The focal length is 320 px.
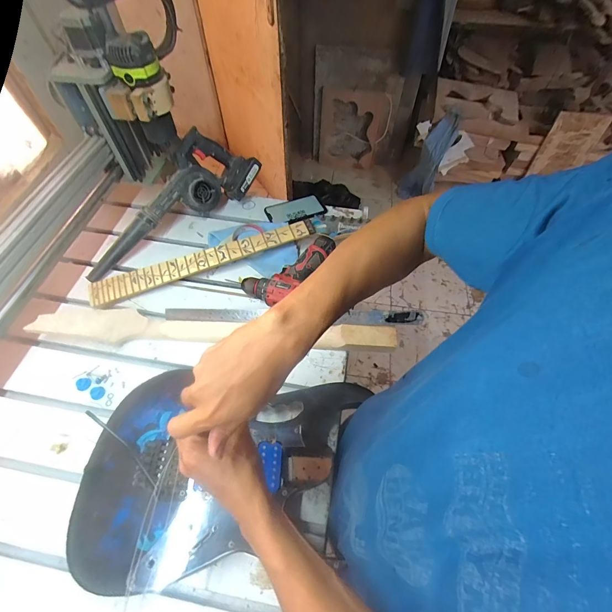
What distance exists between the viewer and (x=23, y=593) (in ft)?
1.47

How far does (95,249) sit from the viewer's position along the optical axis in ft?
2.52

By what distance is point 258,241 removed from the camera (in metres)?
0.73

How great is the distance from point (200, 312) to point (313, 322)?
1.428 feet

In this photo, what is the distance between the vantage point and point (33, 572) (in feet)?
1.52

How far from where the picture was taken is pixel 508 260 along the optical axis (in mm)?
267

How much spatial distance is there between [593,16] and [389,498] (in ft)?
6.95

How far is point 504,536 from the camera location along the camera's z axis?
0.19 meters

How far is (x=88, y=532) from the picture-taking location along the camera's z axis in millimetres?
438

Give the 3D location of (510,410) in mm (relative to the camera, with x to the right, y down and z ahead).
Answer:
(126, 65, 199)

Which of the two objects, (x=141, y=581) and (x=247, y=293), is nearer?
(x=141, y=581)

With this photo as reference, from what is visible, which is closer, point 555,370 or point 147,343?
point 555,370

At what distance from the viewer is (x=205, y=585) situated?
0.46 metres

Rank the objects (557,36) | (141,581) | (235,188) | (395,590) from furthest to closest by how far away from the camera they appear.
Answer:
(557,36), (235,188), (141,581), (395,590)

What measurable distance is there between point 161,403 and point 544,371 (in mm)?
536

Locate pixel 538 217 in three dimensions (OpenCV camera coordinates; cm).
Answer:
(17.7, -6.7, 24.5)

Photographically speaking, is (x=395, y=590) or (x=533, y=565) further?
(x=395, y=590)

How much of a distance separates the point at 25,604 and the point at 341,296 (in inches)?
23.86

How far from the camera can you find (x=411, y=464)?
0.28 m

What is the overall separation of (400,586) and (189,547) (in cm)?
29.6

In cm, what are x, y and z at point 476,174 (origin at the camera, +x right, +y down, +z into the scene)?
(102.3, -78.8, 192.6)

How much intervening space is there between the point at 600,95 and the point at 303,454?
95.17 inches

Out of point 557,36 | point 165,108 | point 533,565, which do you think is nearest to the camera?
point 533,565
